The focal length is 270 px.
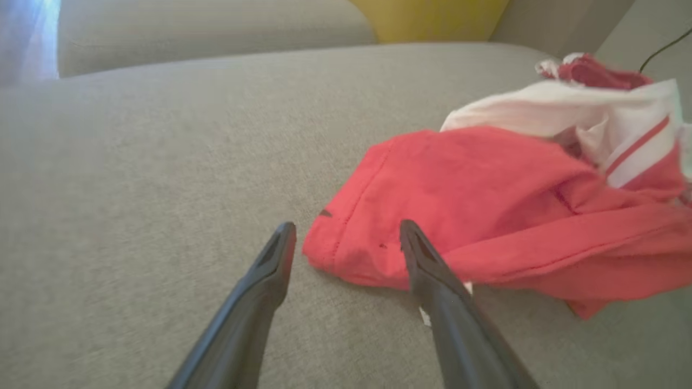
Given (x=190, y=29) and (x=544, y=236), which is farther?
(x=190, y=29)

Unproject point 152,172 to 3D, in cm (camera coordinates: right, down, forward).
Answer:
(-12.3, -2.1, 16.5)

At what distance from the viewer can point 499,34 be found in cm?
66.3

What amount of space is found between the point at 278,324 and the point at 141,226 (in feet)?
0.309

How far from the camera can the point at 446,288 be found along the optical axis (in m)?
0.074

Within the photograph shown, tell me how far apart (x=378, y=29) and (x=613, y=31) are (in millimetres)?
582

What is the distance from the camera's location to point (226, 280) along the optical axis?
13.4 centimetres

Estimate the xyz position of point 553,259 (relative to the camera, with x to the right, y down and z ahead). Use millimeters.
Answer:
(90, 23, 113)

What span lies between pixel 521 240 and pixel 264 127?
7.31 inches

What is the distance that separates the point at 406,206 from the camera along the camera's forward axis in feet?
0.530

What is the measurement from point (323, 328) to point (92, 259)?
0.399ft

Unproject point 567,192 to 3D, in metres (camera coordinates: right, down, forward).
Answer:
(0.106, -0.007, 0.124)

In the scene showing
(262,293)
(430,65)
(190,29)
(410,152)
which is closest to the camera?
(262,293)

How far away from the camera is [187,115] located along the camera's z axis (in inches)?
7.99

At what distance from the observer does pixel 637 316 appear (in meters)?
0.175

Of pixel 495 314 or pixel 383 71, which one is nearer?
pixel 495 314

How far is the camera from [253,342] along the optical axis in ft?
0.211

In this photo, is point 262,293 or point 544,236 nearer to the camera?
point 262,293

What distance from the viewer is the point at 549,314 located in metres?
0.159

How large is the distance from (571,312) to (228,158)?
24.8 centimetres

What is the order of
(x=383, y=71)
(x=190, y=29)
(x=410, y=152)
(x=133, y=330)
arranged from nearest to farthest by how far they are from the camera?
(x=133, y=330) < (x=410, y=152) < (x=383, y=71) < (x=190, y=29)

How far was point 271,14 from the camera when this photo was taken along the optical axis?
448 mm

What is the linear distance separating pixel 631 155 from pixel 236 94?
0.914ft
